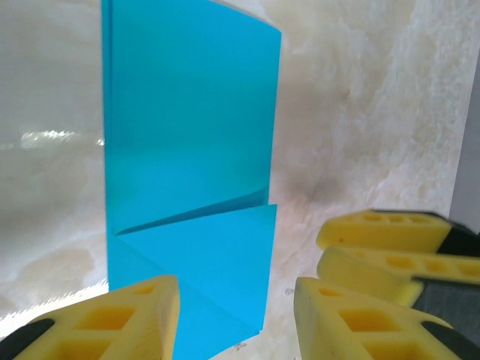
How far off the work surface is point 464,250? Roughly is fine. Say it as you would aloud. ten centimetres
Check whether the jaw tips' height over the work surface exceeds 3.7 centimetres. yes
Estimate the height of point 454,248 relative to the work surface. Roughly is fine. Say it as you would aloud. nine centimetres
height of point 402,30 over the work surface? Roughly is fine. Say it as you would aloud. zero centimetres
